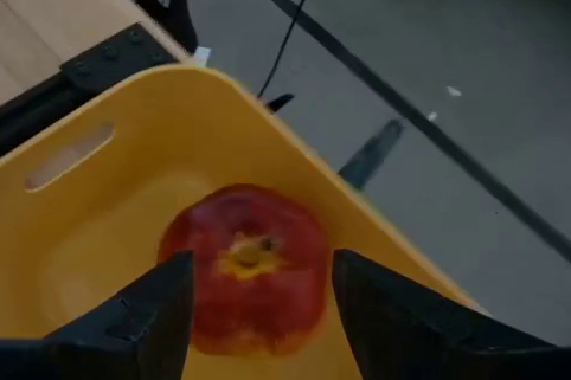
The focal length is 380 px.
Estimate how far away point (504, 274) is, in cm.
119.3
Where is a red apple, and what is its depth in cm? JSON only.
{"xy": [246, 282], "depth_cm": 13.9}
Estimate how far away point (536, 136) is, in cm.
141.5
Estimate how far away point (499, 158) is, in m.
1.350
